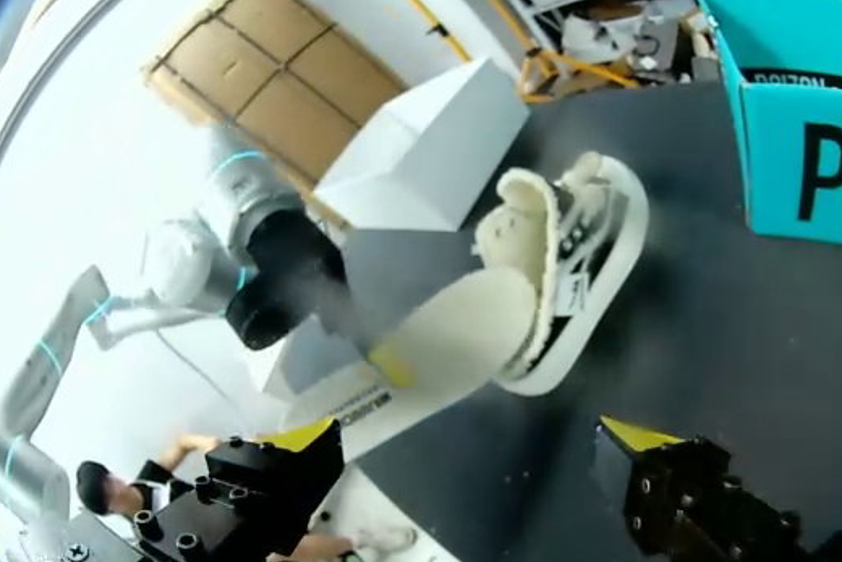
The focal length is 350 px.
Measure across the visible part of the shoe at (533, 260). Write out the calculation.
Actual size ≈ 13.6 cm
Edge pixels: (476, 232), (611, 299)
Size in pixels = √((611 - 476)² + (299 - 232)²) = 151 px
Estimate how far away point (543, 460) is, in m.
0.268
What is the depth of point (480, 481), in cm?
29.2
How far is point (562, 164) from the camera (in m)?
0.442
